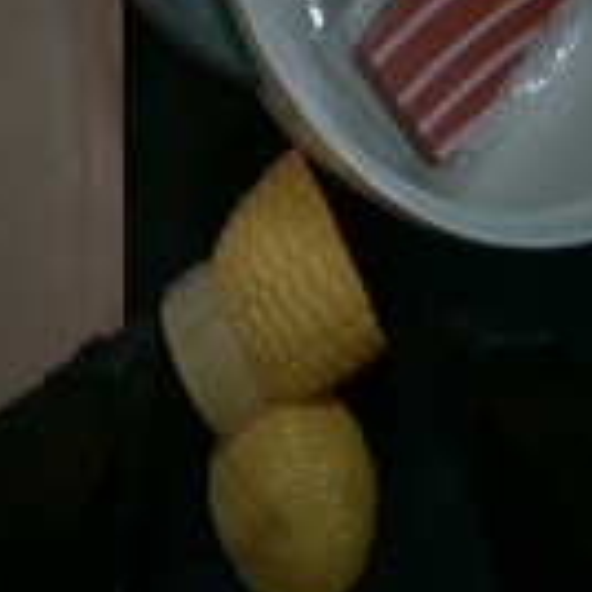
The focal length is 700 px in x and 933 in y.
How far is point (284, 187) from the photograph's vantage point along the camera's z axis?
0.149 meters

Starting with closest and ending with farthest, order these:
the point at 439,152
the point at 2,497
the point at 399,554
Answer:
the point at 2,497
the point at 439,152
the point at 399,554

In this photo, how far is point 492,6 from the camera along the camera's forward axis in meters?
0.151

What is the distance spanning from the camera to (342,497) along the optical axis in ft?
0.518

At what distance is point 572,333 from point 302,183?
0.091m

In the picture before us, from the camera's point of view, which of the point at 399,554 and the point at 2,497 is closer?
the point at 2,497

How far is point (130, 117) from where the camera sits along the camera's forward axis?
0.555 ft

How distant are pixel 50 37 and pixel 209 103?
1.59 inches

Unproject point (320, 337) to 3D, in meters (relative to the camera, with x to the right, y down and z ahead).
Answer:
(0.005, 0.007, 0.150)

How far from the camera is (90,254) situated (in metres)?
0.166

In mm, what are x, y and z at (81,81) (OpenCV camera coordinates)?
(-52, -39, 165)

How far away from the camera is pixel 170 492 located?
0.570 ft

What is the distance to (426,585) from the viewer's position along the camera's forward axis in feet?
0.615

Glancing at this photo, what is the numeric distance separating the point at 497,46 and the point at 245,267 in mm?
66

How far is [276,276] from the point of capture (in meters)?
0.149

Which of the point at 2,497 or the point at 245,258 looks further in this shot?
the point at 245,258

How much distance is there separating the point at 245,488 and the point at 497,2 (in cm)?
9.8

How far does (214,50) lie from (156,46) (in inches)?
1.68

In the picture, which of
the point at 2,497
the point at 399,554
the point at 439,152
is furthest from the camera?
the point at 399,554

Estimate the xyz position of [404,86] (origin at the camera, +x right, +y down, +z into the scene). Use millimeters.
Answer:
(23, -34, 148)

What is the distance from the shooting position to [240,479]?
16.0 cm

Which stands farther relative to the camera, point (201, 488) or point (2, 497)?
point (201, 488)
